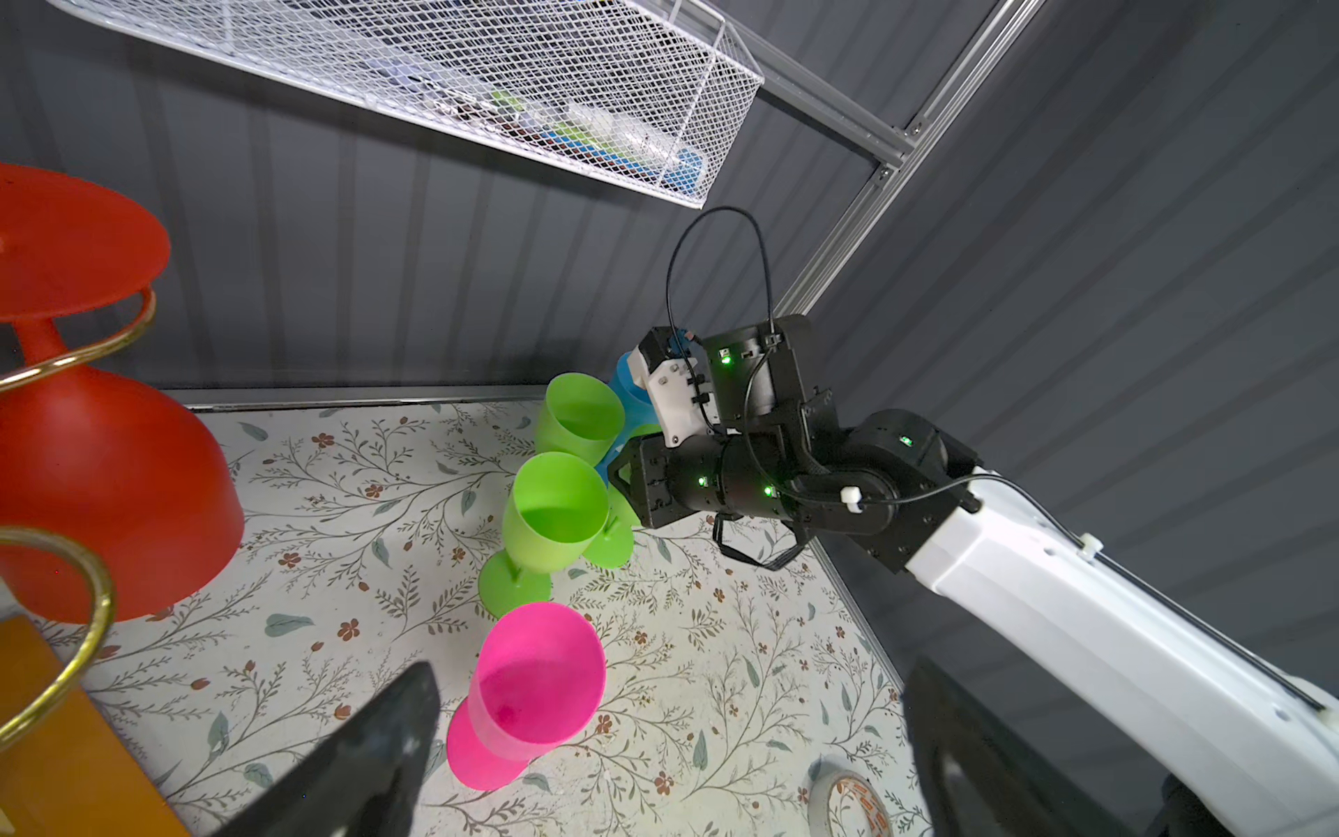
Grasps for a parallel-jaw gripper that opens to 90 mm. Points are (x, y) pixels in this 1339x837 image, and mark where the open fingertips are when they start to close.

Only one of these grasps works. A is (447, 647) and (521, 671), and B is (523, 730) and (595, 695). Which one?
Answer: A

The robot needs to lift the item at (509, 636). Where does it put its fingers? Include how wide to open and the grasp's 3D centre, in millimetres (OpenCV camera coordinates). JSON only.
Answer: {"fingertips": [[458, 676], [577, 747]], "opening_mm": 90, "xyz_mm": [-100, 180, 308]}

